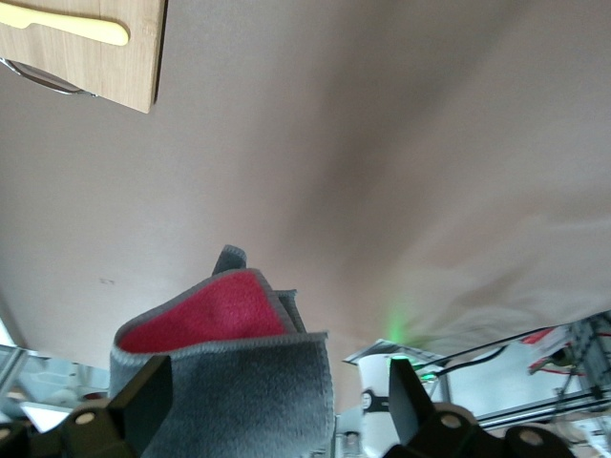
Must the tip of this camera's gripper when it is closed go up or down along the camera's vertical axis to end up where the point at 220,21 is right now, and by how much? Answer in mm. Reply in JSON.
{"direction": "up", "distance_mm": 270}

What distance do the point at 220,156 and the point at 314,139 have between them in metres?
0.14

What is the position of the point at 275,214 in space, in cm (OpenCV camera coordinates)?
(-5.2, -2.6, 58.7)

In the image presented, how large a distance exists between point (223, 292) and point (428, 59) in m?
0.32

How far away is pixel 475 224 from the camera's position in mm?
561

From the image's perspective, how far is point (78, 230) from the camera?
26.46 inches

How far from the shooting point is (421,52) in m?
0.37

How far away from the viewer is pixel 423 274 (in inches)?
26.64

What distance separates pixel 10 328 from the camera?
1103 mm

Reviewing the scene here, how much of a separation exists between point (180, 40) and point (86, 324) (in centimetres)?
92.1

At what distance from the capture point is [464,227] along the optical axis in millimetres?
570

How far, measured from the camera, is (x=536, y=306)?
2.390 ft

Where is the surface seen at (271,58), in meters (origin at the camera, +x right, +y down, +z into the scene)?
(-0.039, -0.184, 0.394)

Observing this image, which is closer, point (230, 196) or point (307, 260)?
point (230, 196)

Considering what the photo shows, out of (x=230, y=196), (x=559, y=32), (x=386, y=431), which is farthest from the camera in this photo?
(x=386, y=431)

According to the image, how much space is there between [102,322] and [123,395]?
3.404 feet

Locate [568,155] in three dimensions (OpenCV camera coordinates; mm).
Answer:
(321, -93, 451)

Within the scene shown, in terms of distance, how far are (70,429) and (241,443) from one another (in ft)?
0.29

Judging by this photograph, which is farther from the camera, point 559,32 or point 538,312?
point 538,312

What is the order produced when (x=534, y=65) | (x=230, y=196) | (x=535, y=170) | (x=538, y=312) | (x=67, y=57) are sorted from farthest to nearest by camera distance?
(x=538, y=312), (x=230, y=196), (x=535, y=170), (x=67, y=57), (x=534, y=65)

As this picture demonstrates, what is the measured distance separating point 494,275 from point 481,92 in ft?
1.23

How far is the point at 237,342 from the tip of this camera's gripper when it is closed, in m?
0.03

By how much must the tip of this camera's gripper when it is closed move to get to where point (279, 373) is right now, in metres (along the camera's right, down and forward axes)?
(-0.003, 0.009, 0.013)

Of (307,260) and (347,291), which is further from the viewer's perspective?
(347,291)

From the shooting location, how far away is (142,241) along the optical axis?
68.2 centimetres

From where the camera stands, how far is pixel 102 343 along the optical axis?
1132mm

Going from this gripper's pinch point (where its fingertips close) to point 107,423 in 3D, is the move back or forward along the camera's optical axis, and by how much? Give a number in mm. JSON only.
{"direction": "back", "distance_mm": 60}
